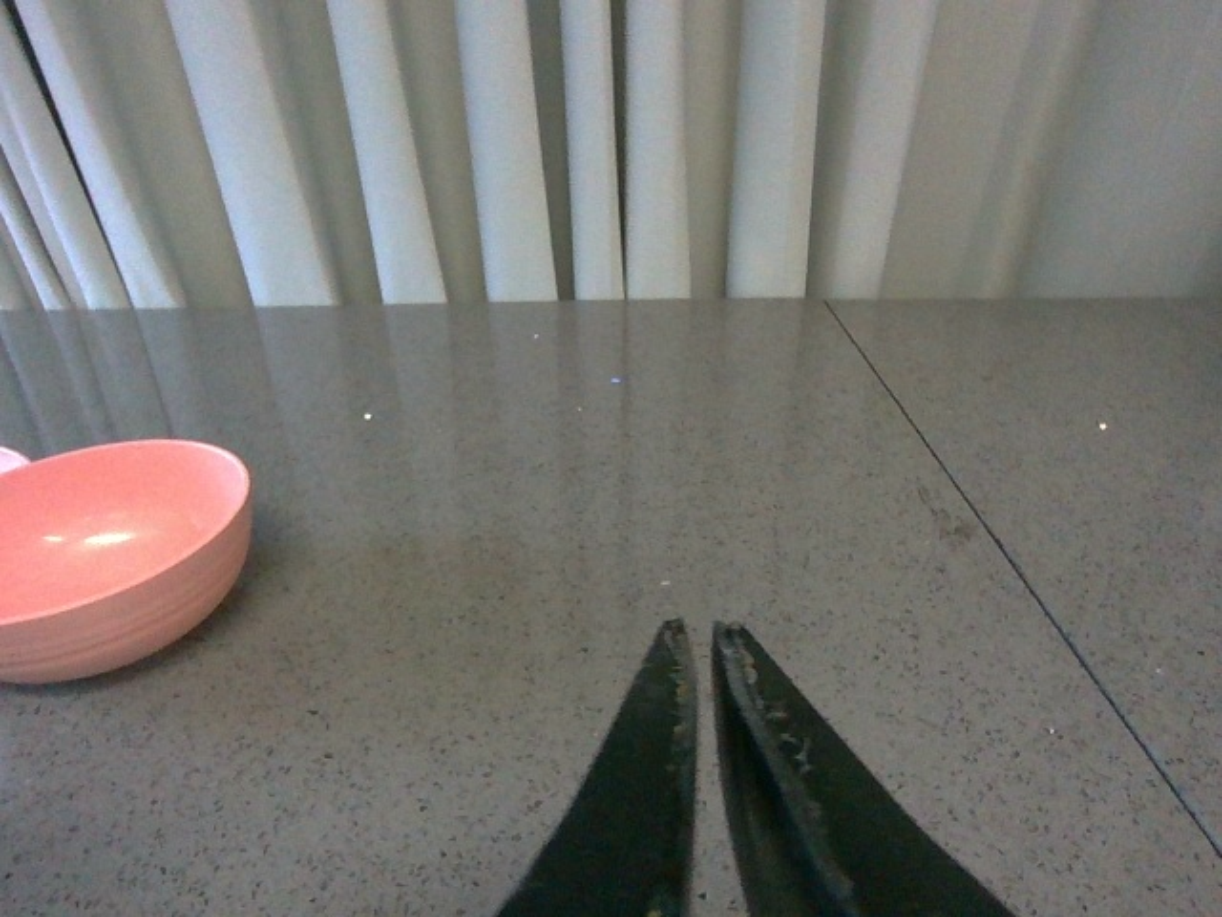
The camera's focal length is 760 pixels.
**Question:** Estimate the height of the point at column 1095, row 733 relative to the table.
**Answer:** 0.0 centimetres.

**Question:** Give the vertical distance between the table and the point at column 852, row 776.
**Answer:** 17.0 centimetres.

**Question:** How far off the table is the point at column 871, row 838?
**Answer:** 17.2 centimetres.

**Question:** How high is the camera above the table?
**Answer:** 23.0 centimetres.

